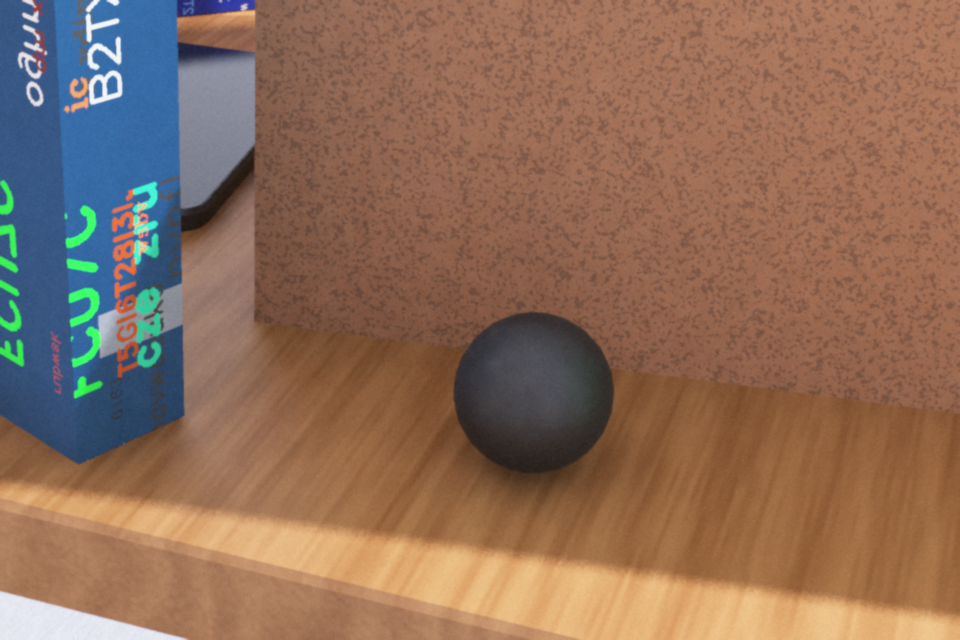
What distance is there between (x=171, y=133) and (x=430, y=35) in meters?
0.084

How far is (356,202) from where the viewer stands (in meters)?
0.528

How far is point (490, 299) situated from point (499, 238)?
0.020 metres

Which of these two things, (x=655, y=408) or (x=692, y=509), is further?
(x=655, y=408)

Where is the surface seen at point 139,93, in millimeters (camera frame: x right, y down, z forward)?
(-84, -56, 446)

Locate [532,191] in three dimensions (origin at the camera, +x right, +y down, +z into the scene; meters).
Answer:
(0.015, -0.037, 0.518)

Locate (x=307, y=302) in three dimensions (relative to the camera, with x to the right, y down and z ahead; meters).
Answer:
(-0.052, -0.005, 0.546)

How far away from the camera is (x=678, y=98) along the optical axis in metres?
0.498

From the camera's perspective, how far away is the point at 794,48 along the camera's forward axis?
48.7 centimetres

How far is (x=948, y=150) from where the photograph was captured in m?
0.493

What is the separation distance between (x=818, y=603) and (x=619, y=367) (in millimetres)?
119

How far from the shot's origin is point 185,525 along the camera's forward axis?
17.93 inches

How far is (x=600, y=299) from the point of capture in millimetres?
530

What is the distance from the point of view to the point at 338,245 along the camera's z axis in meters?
0.536

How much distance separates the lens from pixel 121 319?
469 mm

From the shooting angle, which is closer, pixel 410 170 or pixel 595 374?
pixel 595 374

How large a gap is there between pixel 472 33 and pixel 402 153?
0.042 metres

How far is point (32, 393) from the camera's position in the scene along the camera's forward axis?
479 millimetres

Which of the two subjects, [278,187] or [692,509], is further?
[278,187]

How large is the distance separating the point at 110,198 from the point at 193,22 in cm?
35.6

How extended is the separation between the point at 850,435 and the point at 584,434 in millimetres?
91
